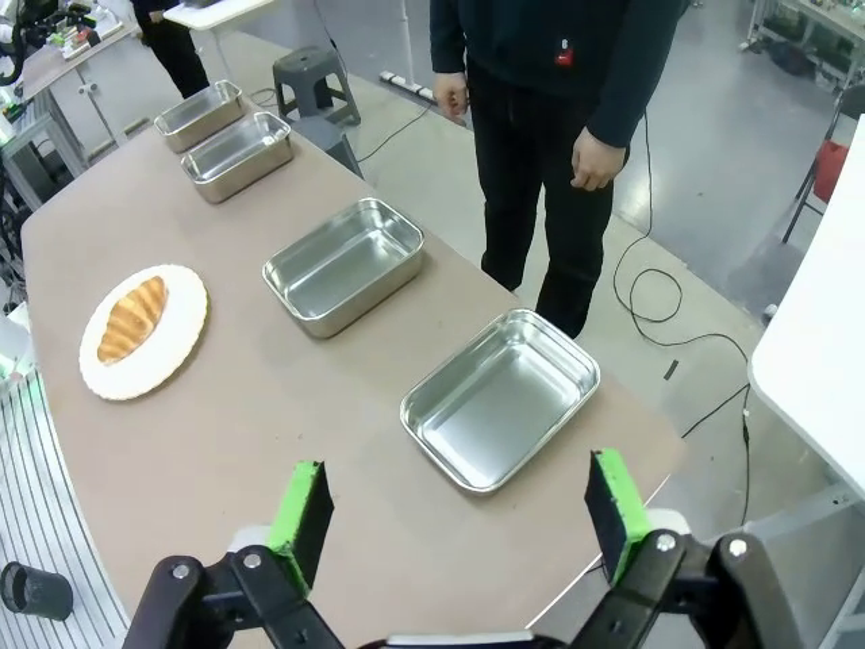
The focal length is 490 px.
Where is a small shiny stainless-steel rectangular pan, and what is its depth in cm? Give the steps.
Position in the image: (496, 402)
Edges: (456, 353), (545, 442)
Size in pixels = sqrt((545 - 456)**2 + (442 - 353)**2) = 126 px
Physical size ~ 13.1 cm
Depth = focal length * physical size / size in pixels = 490 * 13.1 / 126 = 50.9 cm
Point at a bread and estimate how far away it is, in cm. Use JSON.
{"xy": [137, 314], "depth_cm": 58.5}
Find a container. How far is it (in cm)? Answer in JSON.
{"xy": [257, 156], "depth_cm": 72.2}
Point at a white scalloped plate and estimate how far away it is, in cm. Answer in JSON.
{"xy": [127, 379], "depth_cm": 56.0}
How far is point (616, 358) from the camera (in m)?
1.504
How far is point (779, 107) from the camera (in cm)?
231.4
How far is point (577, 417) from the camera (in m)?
0.505
